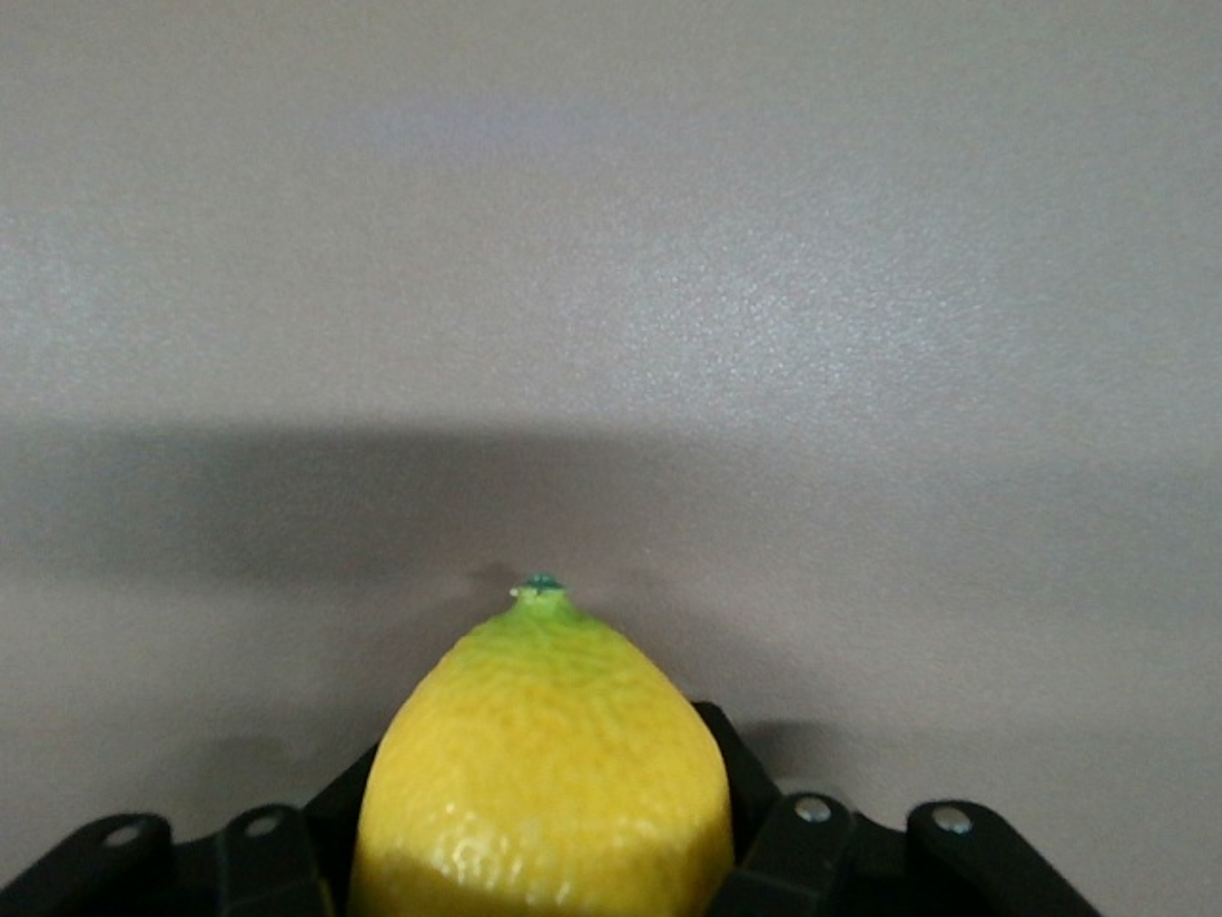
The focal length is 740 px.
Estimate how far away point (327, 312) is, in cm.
14.4
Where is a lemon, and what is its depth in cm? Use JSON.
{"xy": [548, 778], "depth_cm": 9.9}
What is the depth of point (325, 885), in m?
0.09
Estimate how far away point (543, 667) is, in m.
0.11
